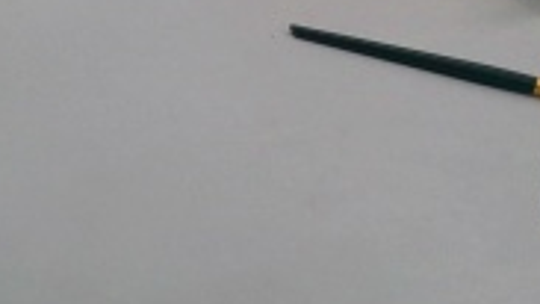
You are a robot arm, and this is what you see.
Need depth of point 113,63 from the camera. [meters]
approx. 0.273 m
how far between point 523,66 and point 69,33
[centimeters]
approx. 21.4 cm
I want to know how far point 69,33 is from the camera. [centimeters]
approx. 28.9 cm
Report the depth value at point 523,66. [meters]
approx. 0.320 m
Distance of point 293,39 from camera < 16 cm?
no
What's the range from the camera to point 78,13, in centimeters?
approx. 30.5 cm
